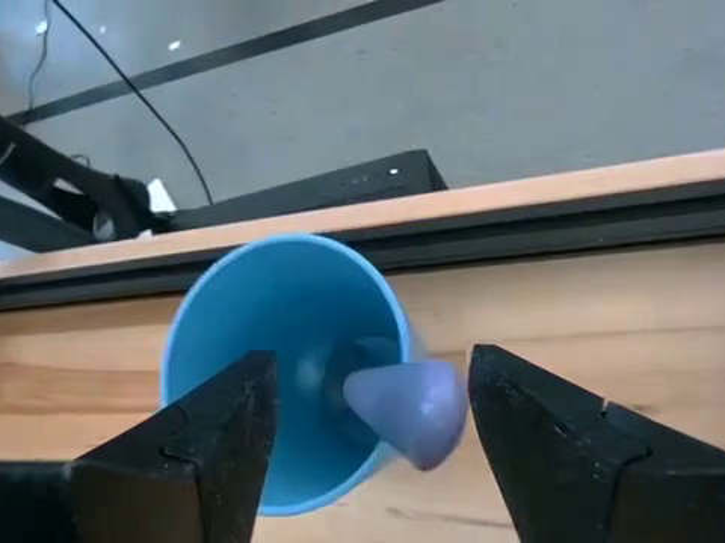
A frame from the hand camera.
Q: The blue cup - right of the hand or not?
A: no
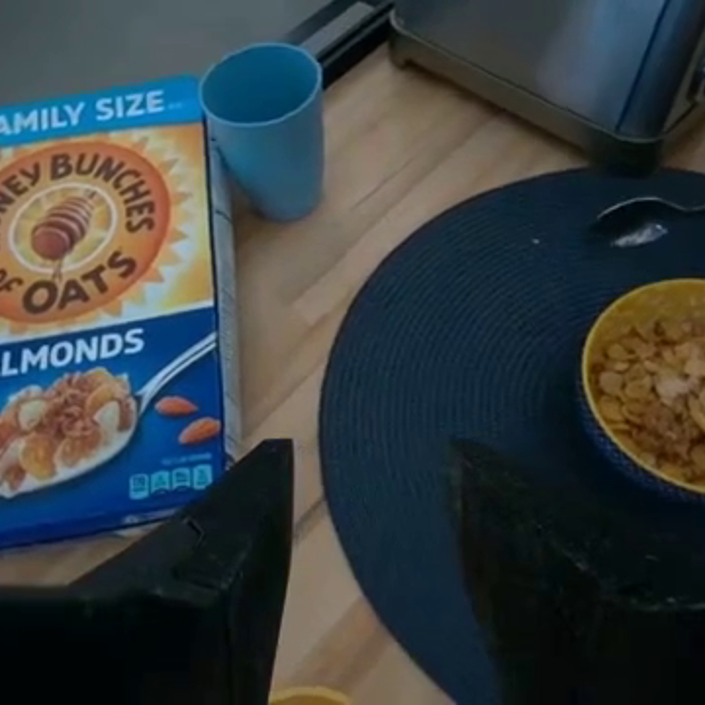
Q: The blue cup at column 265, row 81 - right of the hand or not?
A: no
